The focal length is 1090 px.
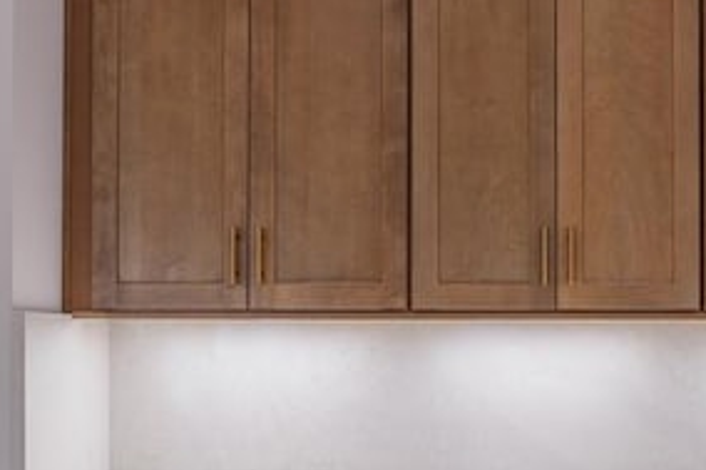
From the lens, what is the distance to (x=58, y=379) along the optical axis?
2.76 m

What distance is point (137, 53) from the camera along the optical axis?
274 centimetres

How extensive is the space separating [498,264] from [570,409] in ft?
1.90

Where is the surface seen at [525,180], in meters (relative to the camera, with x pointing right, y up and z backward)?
(0.42, 0.13, -2.64)

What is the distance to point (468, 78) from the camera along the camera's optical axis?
8.77 feet

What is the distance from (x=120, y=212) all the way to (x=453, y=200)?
32.1 inches

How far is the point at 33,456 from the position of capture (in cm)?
259

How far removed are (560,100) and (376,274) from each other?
0.62 meters

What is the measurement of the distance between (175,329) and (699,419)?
58.2 inches

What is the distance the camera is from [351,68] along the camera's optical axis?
8.85ft

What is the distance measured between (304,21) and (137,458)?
50.5 inches

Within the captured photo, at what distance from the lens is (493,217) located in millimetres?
2644

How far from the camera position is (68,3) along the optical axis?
2.77m

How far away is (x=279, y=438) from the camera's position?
3016mm

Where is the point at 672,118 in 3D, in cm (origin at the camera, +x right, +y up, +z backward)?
(78, 28, -263)

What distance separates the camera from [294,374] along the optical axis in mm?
3028

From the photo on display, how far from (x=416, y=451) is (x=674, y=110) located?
1145mm

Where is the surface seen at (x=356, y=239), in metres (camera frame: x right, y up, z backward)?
(0.01, -0.01, -2.67)
